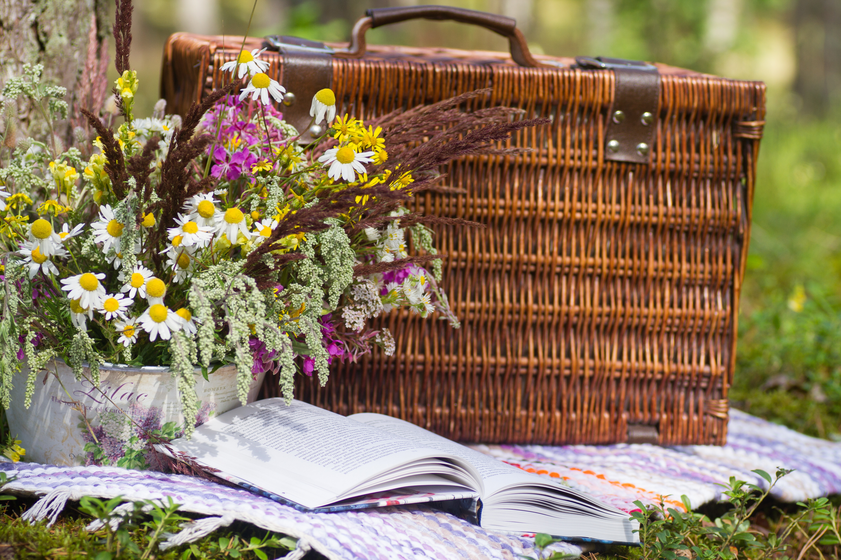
Work out how far the book page at (306,452) is from the camera's viewpoint.
A) 24 centimeters B) 45 centimeters
Answer:
B
The open book — depth?
A) 71 centimeters B) 44 centimeters C) 114 centimeters
Answer:
B
The open book — real length?
A) 48 centimeters B) 27 centimeters
Answer:
B
